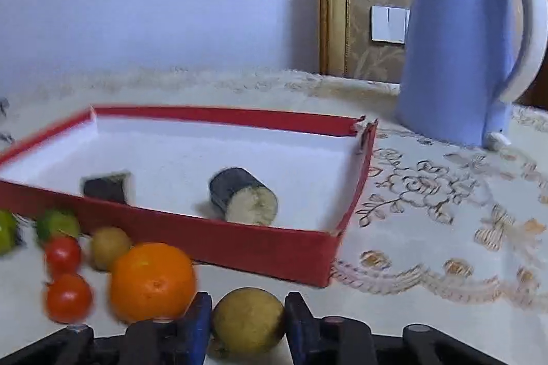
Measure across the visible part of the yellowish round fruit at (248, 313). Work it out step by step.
Actual size ≈ 2.3 cm
Endpoints: (248, 287), (248, 354)
Size in the image = 354 - 287 = 67 px
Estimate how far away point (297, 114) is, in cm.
35.3
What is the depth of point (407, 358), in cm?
8.0
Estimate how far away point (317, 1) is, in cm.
83.1
